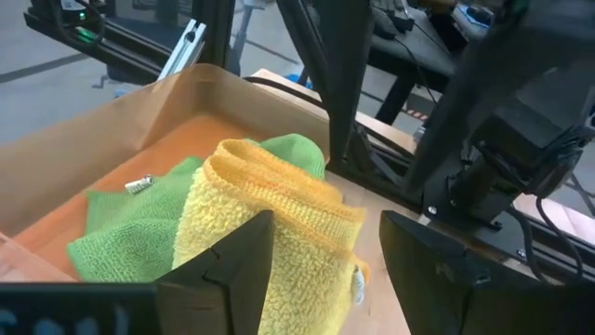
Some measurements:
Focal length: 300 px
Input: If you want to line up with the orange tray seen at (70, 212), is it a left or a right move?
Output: Left.
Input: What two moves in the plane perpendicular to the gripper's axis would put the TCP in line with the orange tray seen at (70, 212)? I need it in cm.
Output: Left: 19.7 centimeters / down: 6.3 centimeters.
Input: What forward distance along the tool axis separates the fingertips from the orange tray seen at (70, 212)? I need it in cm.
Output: Around 11.8 centimeters.
